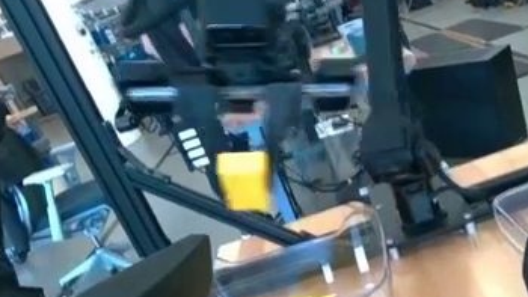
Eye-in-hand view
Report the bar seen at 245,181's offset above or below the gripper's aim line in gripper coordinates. The gripper should go 0.064 metres down.
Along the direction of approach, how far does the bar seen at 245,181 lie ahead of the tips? Around 0.214 metres forward.
